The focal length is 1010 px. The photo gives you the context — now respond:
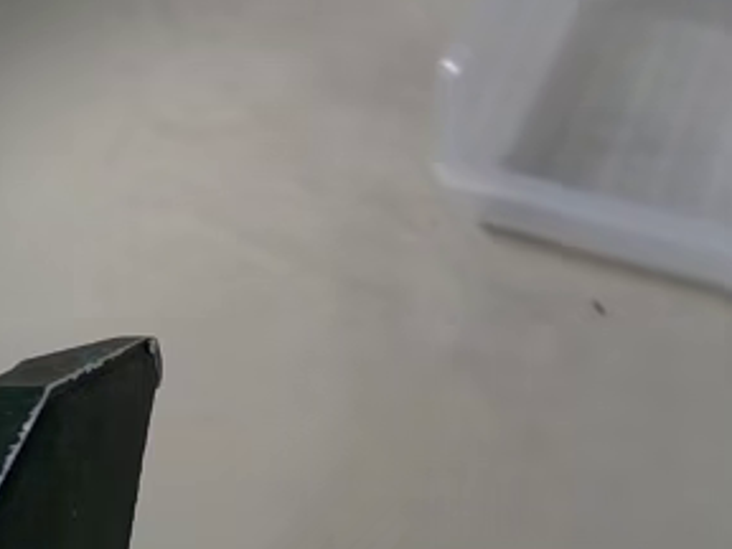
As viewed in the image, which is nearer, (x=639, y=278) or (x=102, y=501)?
(x=102, y=501)

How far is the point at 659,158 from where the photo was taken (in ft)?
0.836

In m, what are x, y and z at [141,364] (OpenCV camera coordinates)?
(-0.022, 0.009, 0.098)

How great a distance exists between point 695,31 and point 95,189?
17.1 centimetres

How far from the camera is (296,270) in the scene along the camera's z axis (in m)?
0.250

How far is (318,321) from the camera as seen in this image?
0.241 meters

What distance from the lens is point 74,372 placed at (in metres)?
0.081

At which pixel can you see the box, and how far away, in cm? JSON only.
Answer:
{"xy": [705, 100], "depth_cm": 26.5}

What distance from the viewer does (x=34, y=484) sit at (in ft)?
0.230

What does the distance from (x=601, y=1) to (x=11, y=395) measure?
0.249 m

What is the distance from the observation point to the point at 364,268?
0.248 metres

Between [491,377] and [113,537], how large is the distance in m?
0.147

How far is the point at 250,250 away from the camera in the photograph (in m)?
0.255

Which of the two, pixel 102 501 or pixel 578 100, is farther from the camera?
pixel 578 100

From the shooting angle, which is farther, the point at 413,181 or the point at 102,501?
the point at 413,181

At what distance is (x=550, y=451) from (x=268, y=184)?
10.5 centimetres

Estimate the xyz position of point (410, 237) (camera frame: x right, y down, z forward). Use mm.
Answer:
(11, -9, 252)

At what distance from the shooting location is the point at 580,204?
0.796ft
